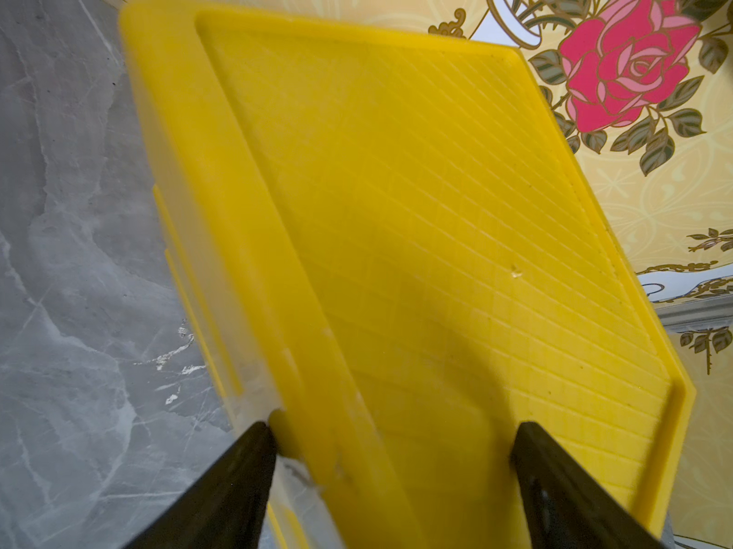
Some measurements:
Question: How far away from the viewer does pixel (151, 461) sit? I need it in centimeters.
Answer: I'd estimate 23 centimeters.

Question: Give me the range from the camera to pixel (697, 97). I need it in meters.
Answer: It's 0.28 meters away.

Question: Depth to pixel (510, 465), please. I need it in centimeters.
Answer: Somewhere near 9 centimeters.

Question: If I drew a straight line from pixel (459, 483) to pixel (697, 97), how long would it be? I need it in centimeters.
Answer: ~42 centimeters

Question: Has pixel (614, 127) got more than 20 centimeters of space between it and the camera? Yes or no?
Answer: yes

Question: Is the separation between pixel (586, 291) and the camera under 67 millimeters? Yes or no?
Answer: no

